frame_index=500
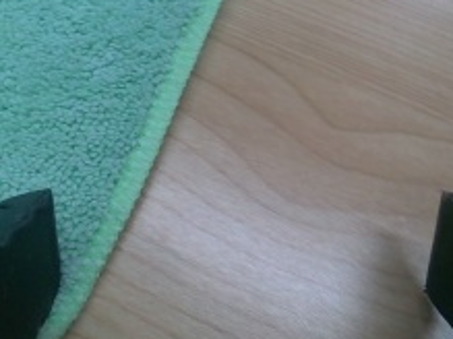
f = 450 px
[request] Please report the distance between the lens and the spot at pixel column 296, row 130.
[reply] 12.0 centimetres
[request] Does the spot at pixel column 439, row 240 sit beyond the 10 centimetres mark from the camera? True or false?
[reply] false
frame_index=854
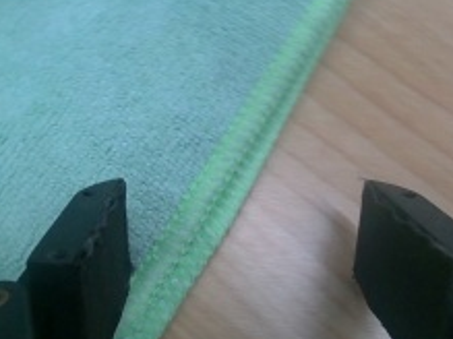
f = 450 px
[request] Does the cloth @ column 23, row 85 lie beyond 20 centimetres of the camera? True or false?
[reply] false
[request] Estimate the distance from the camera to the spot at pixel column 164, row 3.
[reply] 12.3 centimetres
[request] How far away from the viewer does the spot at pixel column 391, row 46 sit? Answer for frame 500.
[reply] 13.5 centimetres
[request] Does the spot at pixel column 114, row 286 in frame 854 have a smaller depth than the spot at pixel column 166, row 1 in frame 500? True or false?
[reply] true
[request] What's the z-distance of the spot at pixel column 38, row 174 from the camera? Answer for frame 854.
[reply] 9.8 centimetres
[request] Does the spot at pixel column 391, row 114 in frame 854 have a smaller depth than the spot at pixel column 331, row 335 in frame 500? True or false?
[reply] false
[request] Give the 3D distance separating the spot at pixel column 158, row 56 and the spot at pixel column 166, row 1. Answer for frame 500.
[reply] 1.8 centimetres
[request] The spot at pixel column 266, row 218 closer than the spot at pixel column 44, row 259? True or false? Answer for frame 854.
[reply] false
